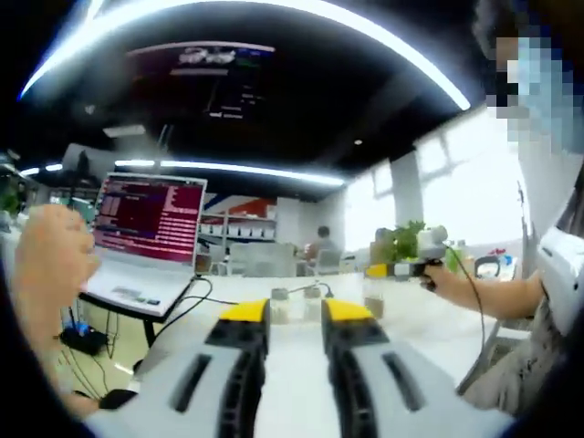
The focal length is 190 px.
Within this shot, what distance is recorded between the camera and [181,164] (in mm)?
3333

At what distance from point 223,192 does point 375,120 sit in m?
4.37

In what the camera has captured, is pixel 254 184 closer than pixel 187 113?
No

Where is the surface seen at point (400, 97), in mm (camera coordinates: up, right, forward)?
(1588, 1382, 1906)

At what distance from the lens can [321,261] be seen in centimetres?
282.0

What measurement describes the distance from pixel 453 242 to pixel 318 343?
83.1cm

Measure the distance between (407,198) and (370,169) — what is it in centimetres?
129.3

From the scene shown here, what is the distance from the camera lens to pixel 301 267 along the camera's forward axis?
3.28 meters

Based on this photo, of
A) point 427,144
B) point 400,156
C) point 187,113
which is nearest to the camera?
point 187,113

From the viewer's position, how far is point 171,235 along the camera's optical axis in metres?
0.38

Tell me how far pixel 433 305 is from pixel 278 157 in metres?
3.73

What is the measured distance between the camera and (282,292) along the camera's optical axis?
446 mm

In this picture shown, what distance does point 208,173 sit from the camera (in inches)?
176.95

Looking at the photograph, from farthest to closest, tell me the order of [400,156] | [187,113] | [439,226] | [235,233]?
1. [235,233]
2. [400,156]
3. [187,113]
4. [439,226]

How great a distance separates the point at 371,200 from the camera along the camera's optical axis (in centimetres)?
381.9

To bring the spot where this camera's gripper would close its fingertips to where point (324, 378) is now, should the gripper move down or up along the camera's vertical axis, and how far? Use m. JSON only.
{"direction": "down", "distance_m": 0.182}

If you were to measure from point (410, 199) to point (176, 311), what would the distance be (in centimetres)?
335.6

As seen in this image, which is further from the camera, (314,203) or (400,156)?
(314,203)

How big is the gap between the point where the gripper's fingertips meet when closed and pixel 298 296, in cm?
68.3

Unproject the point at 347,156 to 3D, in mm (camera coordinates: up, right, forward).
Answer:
(1202, 1019, 3620)

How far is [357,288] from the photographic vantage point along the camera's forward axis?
2.842 feet

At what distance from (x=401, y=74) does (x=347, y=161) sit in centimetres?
235.6

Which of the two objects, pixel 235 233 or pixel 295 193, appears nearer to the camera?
pixel 235 233

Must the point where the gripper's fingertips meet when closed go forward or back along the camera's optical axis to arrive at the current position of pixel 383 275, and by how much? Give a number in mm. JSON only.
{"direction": "forward", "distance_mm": 235}

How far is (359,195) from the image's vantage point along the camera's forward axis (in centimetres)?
422.5

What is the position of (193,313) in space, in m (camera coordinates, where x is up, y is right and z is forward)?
(-0.268, -0.283, 0.421)

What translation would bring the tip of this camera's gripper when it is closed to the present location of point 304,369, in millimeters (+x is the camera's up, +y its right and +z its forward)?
(-187, 15, 102)
